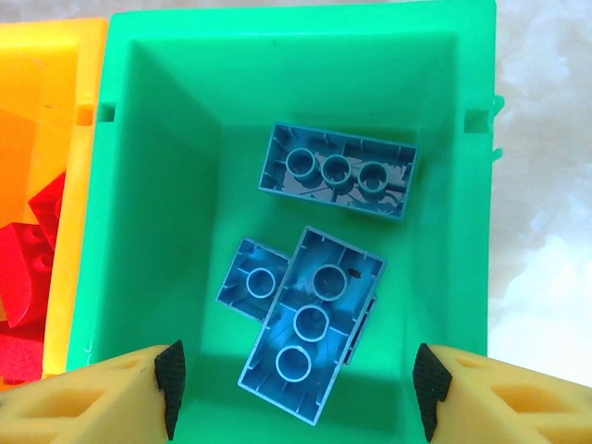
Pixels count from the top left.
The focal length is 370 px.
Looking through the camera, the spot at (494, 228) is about 16.5 centimeters away.
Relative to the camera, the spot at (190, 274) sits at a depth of 16.8 centimeters.
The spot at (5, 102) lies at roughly 18.5 centimeters from the camera.
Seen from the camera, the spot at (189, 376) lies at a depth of 17.8 centimeters.
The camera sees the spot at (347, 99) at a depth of 15.2 centimeters.
